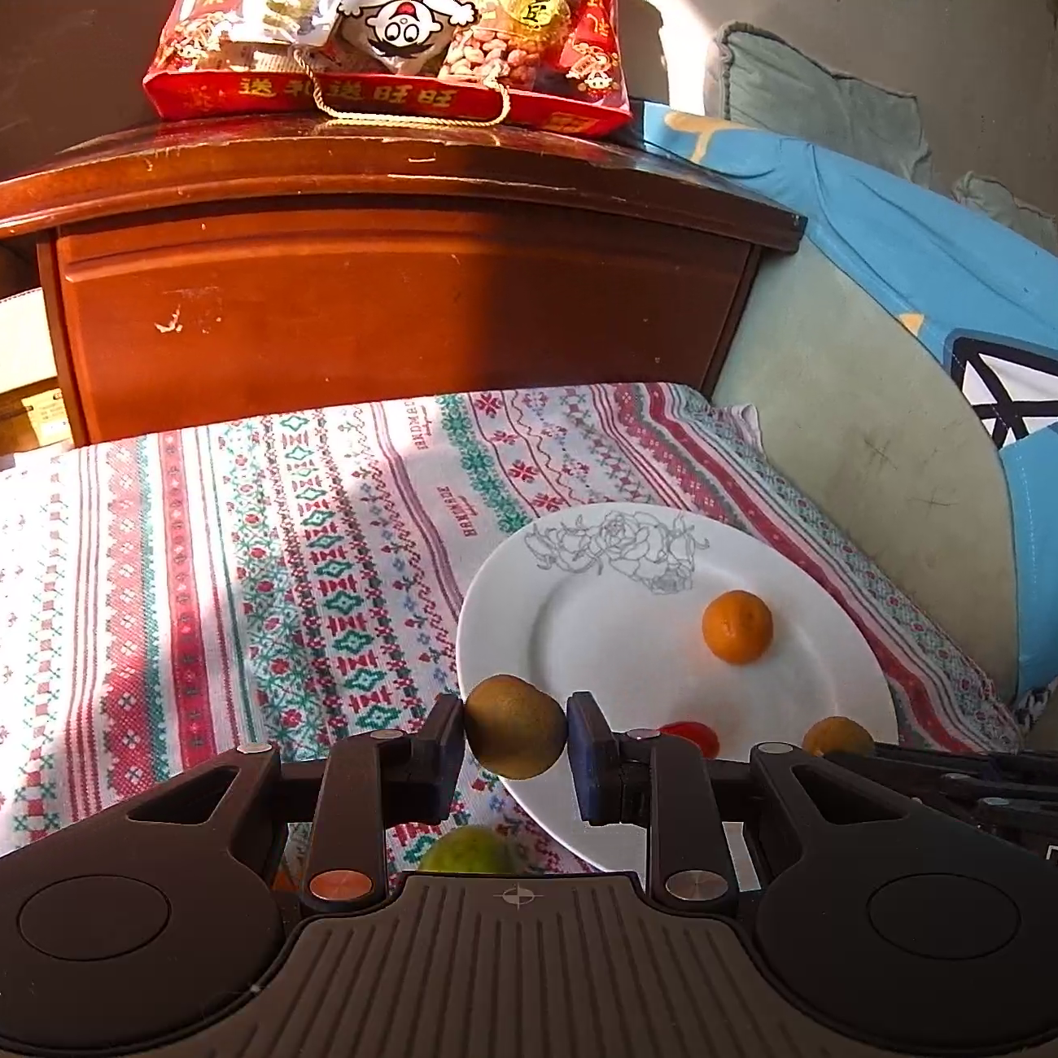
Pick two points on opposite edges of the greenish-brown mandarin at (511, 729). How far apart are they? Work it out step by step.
True size ≈ 2.3 cm
Endpoints: (487, 769), (537, 689)
Apparent size = sqrt((537 - 487)^2 + (769 - 689)^2) = 94 px
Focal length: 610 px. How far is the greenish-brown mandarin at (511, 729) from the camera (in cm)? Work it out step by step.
Distance from the camera = focal length * true size / apparent size = 610 * 2.3 / 94 = 14.9 cm
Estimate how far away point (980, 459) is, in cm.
26.3
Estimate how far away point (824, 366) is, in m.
0.36
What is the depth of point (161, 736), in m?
0.19
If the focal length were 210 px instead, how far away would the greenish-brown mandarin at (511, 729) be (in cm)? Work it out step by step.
Distance from the camera = focal length * true size / apparent size = 210 * 2.3 / 94 = 5.1 cm
